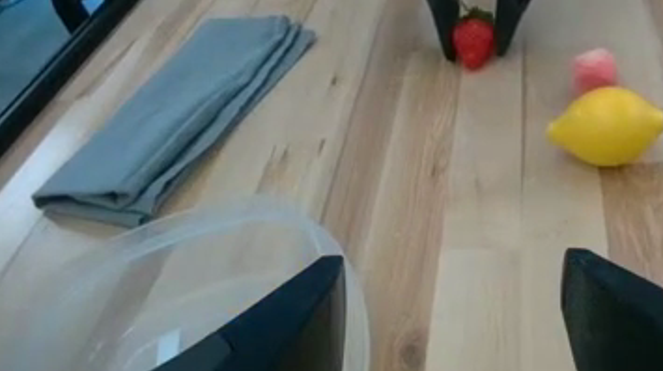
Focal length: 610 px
**Question:** If one arm comes in from the left edge of the photo and another from the right, which arm is farther from the yellow lemon, left or right?
(a) left (b) right
**Answer:** a

**Question:** A bar sliding in from the right side of the image would reach which one last, the red strawberry at pixel 473,38 or the yellow lemon?
(a) the yellow lemon (b) the red strawberry
**Answer:** b

**Question:** If a level laser beam moves downward across the image from its top, which of the yellow lemon or the red strawberry at pixel 473,38 does it cross first?
(a) the red strawberry (b) the yellow lemon
**Answer:** a

